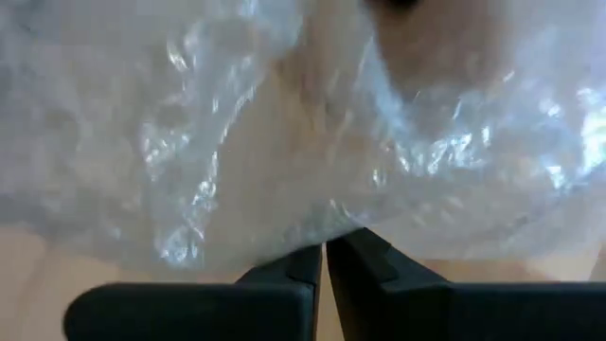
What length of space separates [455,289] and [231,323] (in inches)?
1.04

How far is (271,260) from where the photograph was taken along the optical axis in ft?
0.219

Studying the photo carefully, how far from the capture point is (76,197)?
0.460ft

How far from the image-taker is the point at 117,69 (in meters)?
0.160

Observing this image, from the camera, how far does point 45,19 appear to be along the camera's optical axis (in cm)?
16.1

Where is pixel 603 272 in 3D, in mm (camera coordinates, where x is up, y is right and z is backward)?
(-59, 178, -180)

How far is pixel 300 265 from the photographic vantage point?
64 millimetres

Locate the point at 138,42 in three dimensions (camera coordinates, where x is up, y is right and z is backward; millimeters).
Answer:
(69, -87, -162)

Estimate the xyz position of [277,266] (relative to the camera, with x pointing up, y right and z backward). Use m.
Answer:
(-0.020, -0.005, -0.064)

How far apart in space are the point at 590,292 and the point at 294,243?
0.053 m

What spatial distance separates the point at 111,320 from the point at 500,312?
4.6 centimetres

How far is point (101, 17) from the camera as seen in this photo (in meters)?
0.166

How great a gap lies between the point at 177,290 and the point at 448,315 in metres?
0.032

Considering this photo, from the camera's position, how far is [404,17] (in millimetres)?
189

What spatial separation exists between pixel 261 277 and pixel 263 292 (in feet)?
0.085

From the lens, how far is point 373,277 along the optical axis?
6.1 centimetres

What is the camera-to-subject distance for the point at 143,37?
16.3 centimetres
